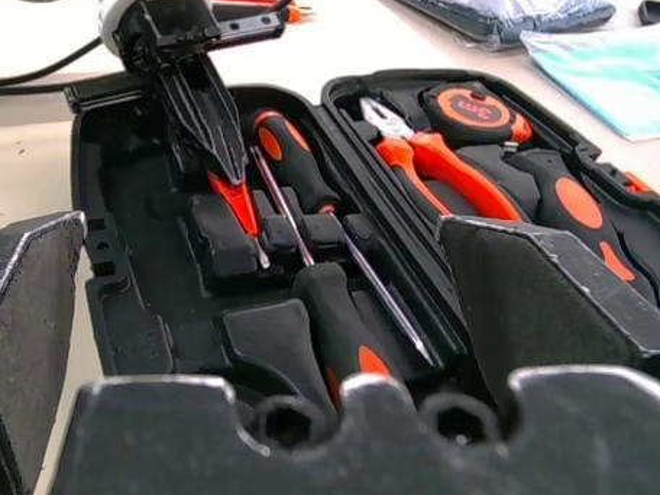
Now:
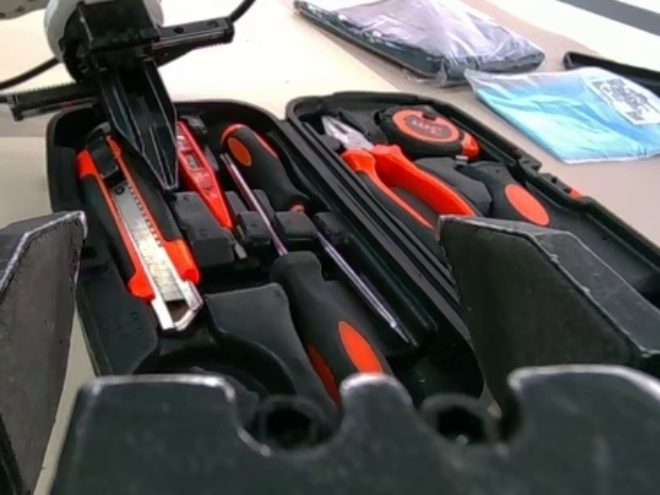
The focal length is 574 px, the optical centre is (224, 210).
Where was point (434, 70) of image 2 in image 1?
[487, 33]
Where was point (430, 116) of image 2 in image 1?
[479, 95]
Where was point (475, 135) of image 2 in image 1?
[528, 116]
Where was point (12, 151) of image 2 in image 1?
[38, 145]
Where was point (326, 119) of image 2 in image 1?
[365, 101]
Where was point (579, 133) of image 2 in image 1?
[649, 104]
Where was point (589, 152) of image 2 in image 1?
[658, 126]
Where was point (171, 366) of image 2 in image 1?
hidden
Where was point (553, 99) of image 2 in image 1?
[621, 62]
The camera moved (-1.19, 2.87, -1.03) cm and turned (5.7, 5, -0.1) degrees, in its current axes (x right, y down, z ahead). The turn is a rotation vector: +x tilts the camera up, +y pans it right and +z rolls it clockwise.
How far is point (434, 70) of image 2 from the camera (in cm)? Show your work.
In image 1: (487, 33)
Lens distortion: small
Corrected for the turn = (487, 33) rotated by (-5.7, -5, 0.1) degrees = (423, 99)
Shift in y = 99 - 70 = 29 px
Pixels from centre = 99 - 210 = -111 px
Depth = (focal length * move down - pixels from centre * move ahead) / shift = (574 * 2.87 - (-111) * (-1.03)) / 29 = (1647.38 - 114.33) / 29 = 1533.05 / 29 = 52.9 cm
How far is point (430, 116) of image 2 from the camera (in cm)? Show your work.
In image 1: (479, 95)
Lens distortion: small
Corrected for the turn = (479, 95) rotated by (-5.7, -5, 0.1) degrees = (418, 157)
Shift in y = 157 - 116 = 41 px
Pixels from centre = 157 - 210 = -53 px
Depth = (focal length * move down - pixels from centre * move ahead) / shift = (574 * 2.87 - (-53) * (-1.03)) / 41 = (1647.38 - 54.59) / 41 = 1592.79 / 41 = 38.8 cm
